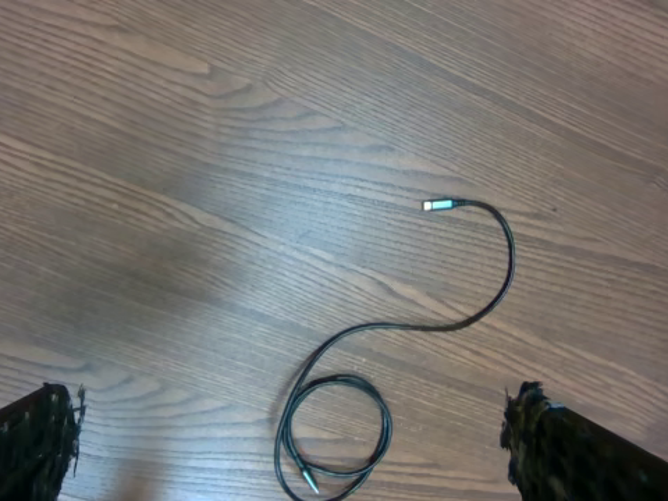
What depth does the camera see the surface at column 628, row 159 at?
Approximately 515 millimeters
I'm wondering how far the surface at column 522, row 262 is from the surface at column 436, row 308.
Approximately 107 millimeters
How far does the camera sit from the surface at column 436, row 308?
Approximately 467 millimeters
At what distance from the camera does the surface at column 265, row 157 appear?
Approximately 412 millimeters
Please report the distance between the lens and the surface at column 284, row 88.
Approximately 413 millimeters
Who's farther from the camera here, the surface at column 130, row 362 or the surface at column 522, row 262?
The surface at column 522, row 262
